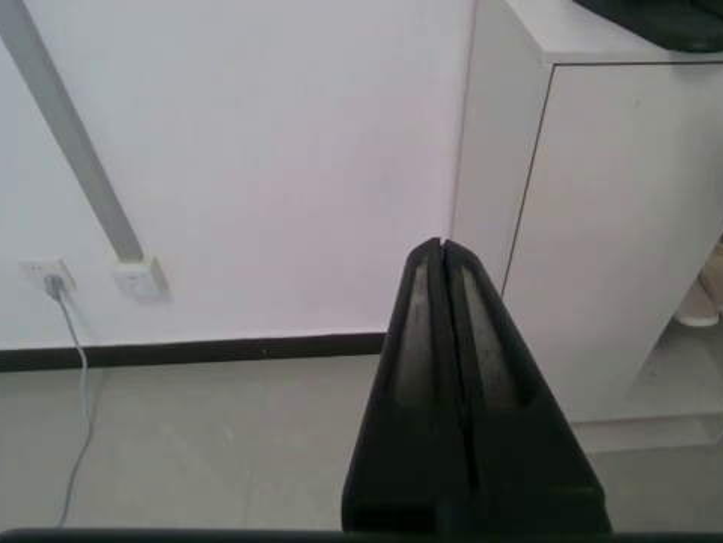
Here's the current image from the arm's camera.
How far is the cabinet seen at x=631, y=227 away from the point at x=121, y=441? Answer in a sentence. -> From the cabinet seen at x=631, y=227 to the point at x=121, y=441 it is 0.812 m.
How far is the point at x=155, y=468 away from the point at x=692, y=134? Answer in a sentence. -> From the point at x=155, y=468 to the point at x=692, y=134 it is 0.834 m.
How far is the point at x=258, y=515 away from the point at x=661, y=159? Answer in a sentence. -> From the point at x=258, y=515 to the point at x=661, y=159 it is 0.703 m.
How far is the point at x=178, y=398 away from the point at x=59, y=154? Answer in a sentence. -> From the point at x=178, y=398 to the point at x=59, y=154 it is 0.433 m.
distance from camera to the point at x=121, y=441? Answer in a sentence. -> The distance between the lens and the point at x=121, y=441 is 0.823 m.
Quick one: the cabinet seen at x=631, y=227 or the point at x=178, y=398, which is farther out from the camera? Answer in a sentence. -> Depth comparison of the point at x=178, y=398 and the cabinet seen at x=631, y=227: the farther is the point at x=178, y=398.
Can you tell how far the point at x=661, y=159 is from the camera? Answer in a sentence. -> The distance from the camera to the point at x=661, y=159 is 0.381 m.
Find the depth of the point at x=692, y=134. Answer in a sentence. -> The distance between the camera and the point at x=692, y=134 comes out to 0.368 m.
